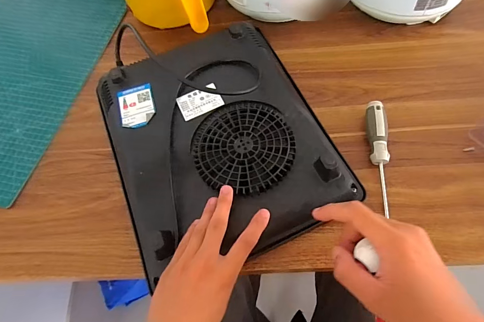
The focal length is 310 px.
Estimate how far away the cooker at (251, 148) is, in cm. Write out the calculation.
Endpoints: (187, 43), (263, 253)
Real size ≈ 28.8 cm
Size in pixels = √((263 − 187)² + (253 − 43)²) = 223 px
Depth = focal length × real size ÷ size in pixels = 310 × 28.8 ÷ 223 = 40.0 cm
